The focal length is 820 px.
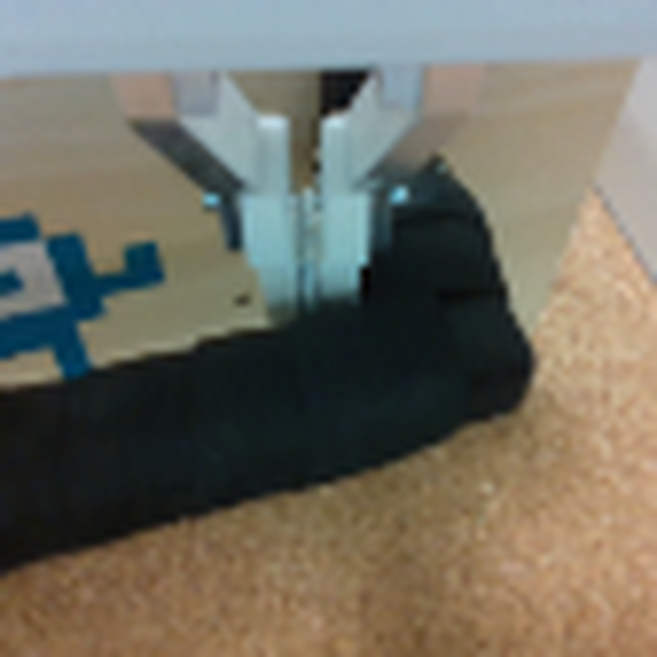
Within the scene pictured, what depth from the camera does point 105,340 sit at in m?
0.19

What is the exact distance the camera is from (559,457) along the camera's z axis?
0.30 meters

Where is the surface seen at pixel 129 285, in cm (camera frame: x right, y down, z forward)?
(-4.5, -0.9, 17.9)

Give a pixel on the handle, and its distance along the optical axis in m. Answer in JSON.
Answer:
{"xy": [277, 410], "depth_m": 0.152}

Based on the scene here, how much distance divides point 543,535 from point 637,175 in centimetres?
17.6

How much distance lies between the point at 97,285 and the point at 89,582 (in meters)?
0.13

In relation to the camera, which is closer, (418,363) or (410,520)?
(418,363)

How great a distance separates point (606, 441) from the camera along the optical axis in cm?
30.2

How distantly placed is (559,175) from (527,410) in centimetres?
14.2

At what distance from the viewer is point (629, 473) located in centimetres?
29.6

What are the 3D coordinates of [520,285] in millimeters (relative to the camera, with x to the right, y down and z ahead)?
(50, -12, 223)

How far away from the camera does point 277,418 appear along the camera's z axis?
152 millimetres

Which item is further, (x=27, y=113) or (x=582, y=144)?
(x=582, y=144)

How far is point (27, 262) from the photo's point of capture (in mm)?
166

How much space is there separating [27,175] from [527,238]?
116 millimetres

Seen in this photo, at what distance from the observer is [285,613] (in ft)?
0.87

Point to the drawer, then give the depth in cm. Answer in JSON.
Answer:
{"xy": [121, 277], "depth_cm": 17.6}

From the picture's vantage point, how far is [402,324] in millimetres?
157

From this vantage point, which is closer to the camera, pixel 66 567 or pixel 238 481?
pixel 238 481
